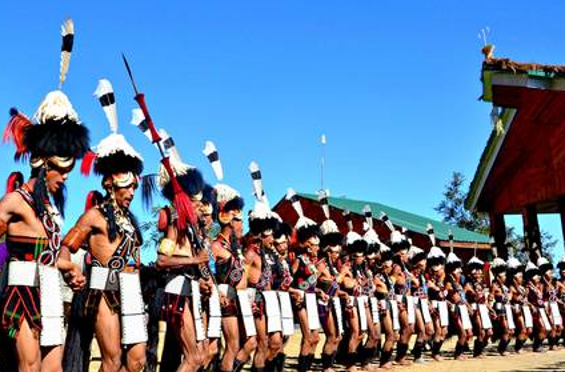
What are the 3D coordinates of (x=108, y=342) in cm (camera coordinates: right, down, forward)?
(-127, 114, 468)

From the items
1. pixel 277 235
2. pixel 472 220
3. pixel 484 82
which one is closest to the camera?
pixel 277 235

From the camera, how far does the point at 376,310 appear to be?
1020cm

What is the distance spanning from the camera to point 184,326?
562cm

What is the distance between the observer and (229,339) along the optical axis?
673 cm

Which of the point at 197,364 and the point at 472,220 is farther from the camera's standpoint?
the point at 472,220

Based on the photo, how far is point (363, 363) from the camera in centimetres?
1016

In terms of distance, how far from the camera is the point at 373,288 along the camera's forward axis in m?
10.4

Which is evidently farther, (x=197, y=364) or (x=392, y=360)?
(x=392, y=360)

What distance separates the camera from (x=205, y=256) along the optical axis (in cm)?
571

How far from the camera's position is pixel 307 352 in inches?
335

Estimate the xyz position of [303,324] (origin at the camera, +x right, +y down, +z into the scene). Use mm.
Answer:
(260, 1771, 8379)

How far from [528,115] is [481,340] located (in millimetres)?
7033

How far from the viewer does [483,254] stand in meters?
26.5

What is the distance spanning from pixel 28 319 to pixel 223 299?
310cm

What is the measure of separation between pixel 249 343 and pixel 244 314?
0.35 metres

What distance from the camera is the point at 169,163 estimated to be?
5.98 meters

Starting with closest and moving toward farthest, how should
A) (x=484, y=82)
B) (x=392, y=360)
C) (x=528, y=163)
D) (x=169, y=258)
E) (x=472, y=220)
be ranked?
(x=169, y=258)
(x=392, y=360)
(x=484, y=82)
(x=528, y=163)
(x=472, y=220)

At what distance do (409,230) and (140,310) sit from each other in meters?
20.1

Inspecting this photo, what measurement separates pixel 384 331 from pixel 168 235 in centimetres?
576

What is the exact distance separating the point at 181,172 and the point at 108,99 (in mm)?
1236

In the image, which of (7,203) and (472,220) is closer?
(7,203)

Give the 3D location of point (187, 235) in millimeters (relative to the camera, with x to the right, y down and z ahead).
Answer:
(-858, 444, 5846)
